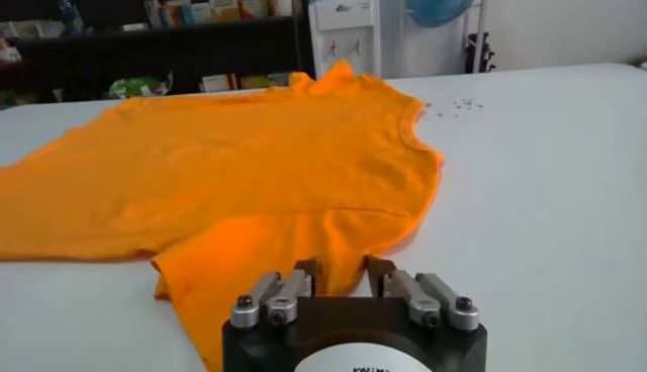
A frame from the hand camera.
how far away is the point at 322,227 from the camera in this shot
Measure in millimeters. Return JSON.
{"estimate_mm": 266}
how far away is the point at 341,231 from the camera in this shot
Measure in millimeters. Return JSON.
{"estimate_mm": 266}
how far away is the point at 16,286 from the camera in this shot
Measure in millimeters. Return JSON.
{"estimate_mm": 249}
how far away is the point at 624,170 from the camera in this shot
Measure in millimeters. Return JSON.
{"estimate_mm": 296}
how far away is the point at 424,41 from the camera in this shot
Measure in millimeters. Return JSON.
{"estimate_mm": 1739}
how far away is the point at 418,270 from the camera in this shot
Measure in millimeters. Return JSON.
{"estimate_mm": 223}
